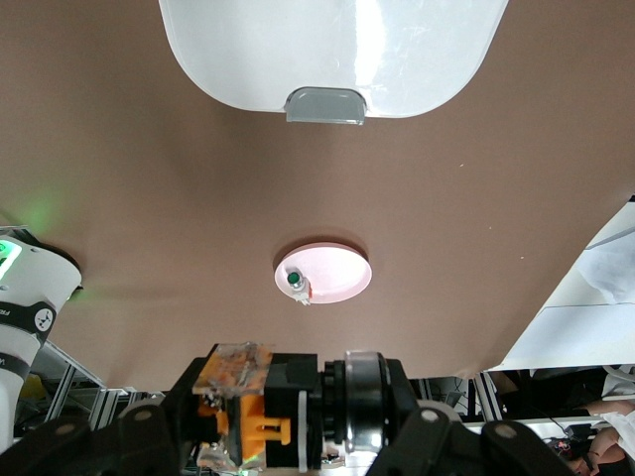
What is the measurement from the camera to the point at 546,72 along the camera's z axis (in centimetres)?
45.7

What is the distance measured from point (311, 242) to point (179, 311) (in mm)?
375

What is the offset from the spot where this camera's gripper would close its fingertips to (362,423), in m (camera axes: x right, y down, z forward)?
(0.024, -0.004, -0.041)

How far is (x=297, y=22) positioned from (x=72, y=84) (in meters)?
0.33

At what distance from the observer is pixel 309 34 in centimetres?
26.8

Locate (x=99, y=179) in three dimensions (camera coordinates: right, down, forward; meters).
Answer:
(-0.322, -0.091, 0.557)

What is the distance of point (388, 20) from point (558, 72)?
31.1 centimetres

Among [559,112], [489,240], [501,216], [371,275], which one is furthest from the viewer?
[371,275]

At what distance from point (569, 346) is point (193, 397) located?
125.1cm

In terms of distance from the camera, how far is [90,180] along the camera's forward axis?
0.56 m

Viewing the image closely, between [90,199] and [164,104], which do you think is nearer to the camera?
[164,104]

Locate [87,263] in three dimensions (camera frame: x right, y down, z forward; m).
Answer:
(-0.432, 0.039, 0.708)

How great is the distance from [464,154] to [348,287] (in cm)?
35.2

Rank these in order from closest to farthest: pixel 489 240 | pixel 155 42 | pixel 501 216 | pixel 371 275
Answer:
pixel 155 42 < pixel 501 216 < pixel 489 240 < pixel 371 275

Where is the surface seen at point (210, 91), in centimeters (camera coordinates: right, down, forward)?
(-8.5, -11.7, 29.7)

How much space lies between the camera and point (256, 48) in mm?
274

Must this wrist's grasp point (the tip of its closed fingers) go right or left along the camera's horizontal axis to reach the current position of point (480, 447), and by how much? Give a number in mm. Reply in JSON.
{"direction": "right", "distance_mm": 54}

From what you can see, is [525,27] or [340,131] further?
[340,131]

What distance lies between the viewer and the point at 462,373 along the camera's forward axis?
1215 millimetres

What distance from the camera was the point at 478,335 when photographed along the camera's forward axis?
100.7 centimetres

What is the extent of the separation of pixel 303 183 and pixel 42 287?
0.48 m

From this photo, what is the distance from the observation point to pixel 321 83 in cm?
29.7

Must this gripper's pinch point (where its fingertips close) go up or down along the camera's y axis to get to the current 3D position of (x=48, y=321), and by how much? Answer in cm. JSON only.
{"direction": "down", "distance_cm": 7.5}

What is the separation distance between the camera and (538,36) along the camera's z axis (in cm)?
42.4

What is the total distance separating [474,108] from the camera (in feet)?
1.61

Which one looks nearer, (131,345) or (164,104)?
(164,104)

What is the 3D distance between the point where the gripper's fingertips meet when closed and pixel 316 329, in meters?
0.79
